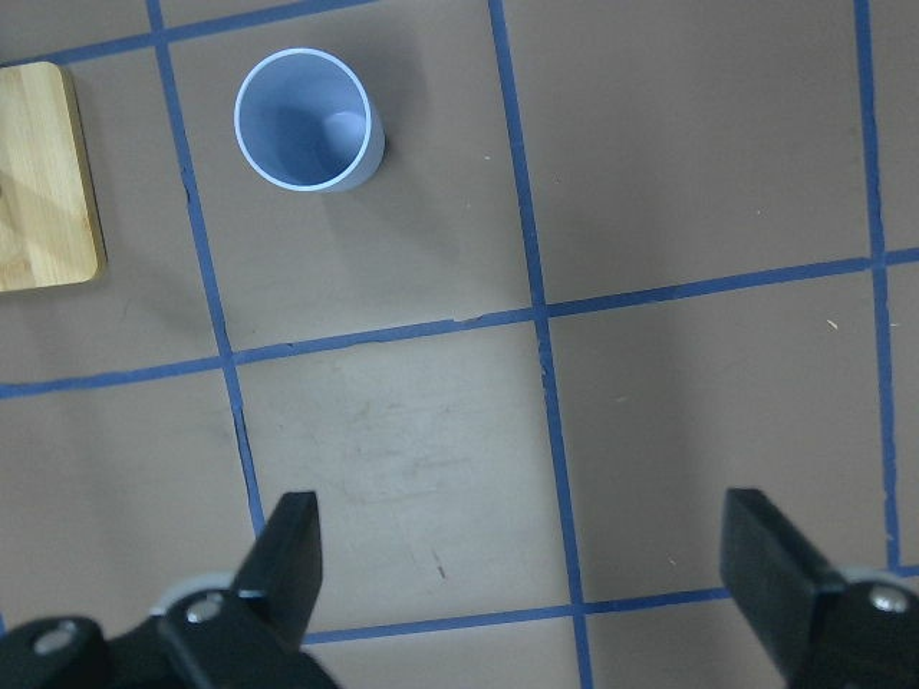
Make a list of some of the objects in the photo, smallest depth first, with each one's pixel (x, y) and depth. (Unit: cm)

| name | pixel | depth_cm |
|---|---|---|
| blue plastic cup | [305, 121] | 46.0 |
| wooden cutting board | [49, 228] | 49.4 |

